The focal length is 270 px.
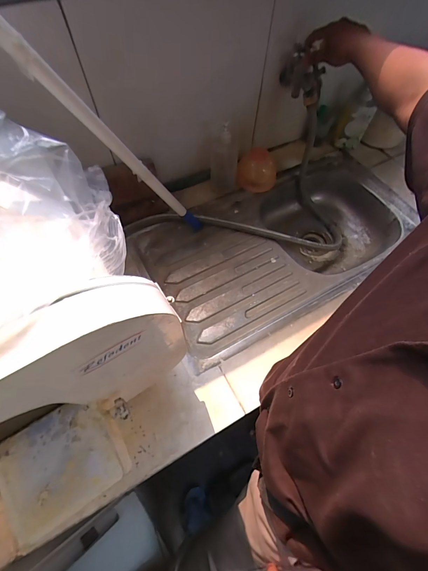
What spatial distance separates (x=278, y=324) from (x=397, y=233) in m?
0.458

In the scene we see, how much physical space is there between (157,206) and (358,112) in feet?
2.064

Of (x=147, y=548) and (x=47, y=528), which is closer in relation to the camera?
(x=47, y=528)

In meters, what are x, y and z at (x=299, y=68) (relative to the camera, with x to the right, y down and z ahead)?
(0.197, -0.502, 0.629)

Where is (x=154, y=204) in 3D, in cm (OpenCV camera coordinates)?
(-15.2, -20.8, 70.2)

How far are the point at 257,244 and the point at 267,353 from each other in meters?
0.283

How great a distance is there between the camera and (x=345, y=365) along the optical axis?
0.303m

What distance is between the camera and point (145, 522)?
0.973 metres

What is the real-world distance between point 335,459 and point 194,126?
2.300 feet

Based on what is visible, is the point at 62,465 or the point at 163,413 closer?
the point at 62,465

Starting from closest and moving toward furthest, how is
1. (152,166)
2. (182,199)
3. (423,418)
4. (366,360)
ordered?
(423,418) < (366,360) < (152,166) < (182,199)

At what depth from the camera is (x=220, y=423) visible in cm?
50.3

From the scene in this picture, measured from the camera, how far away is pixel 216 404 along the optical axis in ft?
1.701

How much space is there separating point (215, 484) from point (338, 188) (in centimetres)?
121.8

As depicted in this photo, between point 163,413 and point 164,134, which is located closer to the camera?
point 163,413

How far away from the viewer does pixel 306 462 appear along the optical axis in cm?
34.0

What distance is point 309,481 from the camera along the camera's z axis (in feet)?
1.109

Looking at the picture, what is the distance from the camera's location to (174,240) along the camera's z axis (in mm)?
700

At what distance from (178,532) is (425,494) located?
1.259 meters

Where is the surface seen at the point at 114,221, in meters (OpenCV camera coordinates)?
(-0.122, -0.078, 0.333)

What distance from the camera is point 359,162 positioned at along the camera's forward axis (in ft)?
2.795

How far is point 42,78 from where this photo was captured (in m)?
0.319

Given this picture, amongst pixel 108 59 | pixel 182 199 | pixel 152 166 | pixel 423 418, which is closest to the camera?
pixel 423 418
